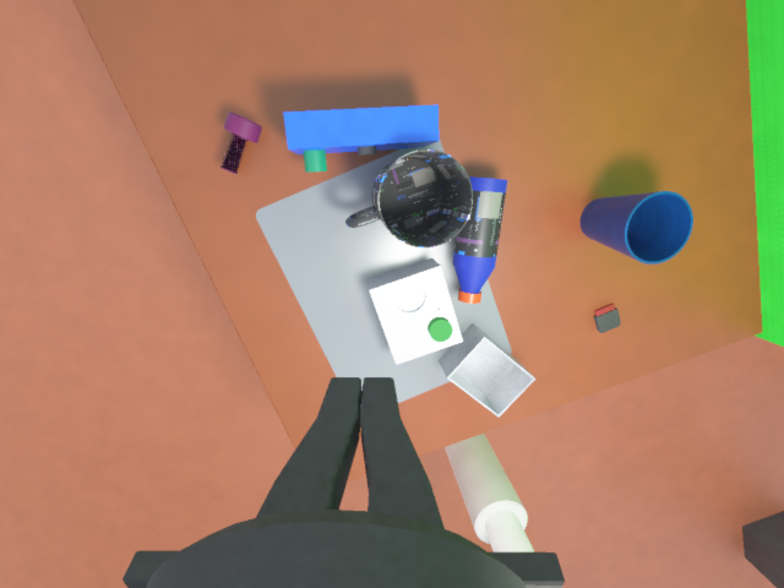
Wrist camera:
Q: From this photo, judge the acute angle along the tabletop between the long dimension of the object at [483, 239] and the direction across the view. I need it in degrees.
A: Approx. 86°.
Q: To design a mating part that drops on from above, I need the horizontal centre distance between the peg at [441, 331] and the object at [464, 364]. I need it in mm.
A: Approx. 106 millimeters.
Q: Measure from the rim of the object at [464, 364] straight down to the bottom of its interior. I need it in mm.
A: Approx. 51 millimeters.
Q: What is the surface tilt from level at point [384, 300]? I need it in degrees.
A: Approx. 0°.
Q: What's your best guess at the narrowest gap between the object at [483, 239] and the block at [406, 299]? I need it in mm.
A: Approx. 13 millimeters.
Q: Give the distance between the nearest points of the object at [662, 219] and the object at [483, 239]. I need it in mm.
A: Approx. 119 millimeters.
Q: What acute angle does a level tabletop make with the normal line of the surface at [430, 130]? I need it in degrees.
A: Approx. 90°.
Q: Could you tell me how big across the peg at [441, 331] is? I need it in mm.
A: Approx. 30 millimeters.
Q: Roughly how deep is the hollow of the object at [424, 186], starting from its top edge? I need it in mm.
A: Approx. 121 millimeters.
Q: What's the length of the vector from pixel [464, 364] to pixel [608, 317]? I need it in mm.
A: Approx. 219 millimeters.
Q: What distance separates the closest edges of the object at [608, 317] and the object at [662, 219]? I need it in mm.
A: Approx. 97 millimeters.
